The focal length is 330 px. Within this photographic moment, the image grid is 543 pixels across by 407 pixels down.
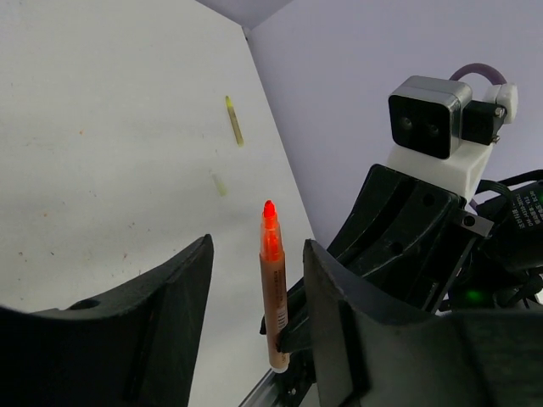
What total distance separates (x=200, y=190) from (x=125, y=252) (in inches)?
6.63

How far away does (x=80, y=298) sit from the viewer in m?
0.33

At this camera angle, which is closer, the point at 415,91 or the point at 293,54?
the point at 415,91

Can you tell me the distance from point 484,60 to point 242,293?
0.65 m

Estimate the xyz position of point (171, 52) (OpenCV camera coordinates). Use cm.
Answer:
(-16.7, -25.9, 55.8)

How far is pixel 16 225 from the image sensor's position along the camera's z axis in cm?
30.0

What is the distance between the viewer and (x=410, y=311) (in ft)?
0.24

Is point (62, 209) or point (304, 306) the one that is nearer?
point (304, 306)

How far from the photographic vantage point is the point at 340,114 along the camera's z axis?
800 mm

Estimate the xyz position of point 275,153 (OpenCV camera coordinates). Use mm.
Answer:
(12, -120, 770)

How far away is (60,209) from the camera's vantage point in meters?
0.34

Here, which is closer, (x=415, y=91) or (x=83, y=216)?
(x=415, y=91)

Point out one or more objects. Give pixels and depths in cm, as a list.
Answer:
- slim tan-olive pen (233, 119): 65.7 cm
- short pale yellow-green cap (219, 183): 56.5 cm

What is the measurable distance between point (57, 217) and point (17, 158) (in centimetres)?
6.6

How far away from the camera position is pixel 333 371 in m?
0.08

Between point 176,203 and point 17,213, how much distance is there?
0.20 meters

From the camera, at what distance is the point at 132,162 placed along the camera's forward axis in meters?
0.43

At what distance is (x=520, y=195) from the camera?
22.7 cm
